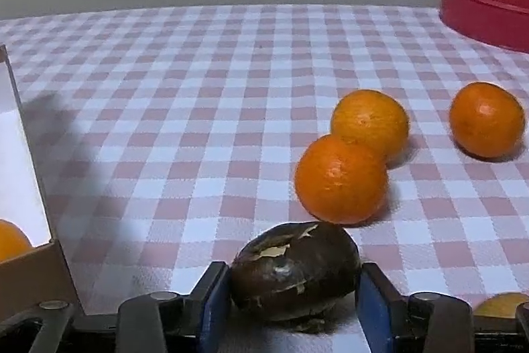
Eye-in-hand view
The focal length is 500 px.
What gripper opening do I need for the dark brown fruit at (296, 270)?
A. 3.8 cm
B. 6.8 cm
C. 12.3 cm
A.
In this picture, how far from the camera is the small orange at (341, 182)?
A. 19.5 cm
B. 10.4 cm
A.
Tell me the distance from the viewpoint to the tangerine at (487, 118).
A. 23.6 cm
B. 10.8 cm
A.
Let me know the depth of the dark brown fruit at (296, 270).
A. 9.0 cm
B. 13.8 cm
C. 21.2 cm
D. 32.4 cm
B.
